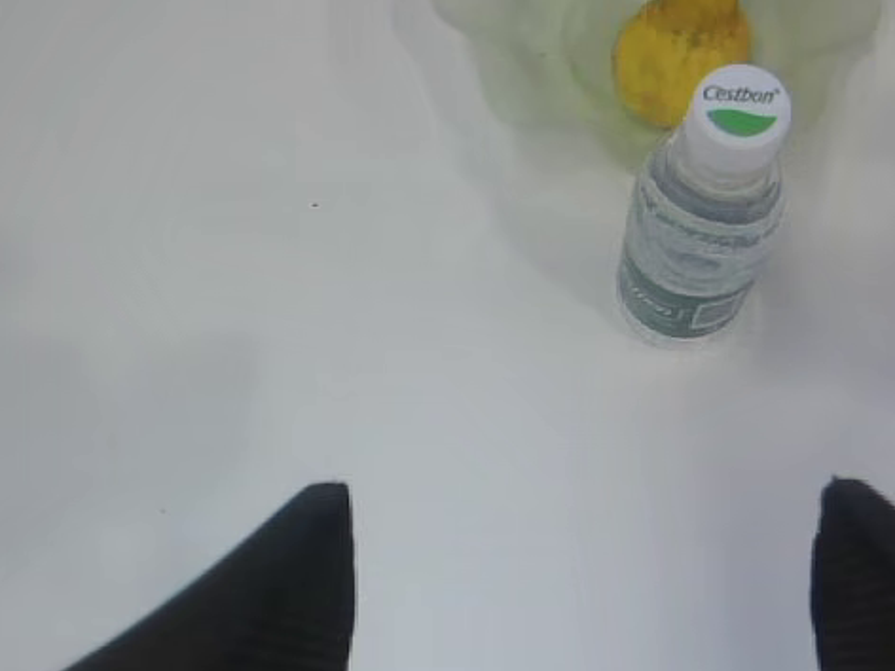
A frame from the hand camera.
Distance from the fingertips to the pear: 35.3 centimeters.
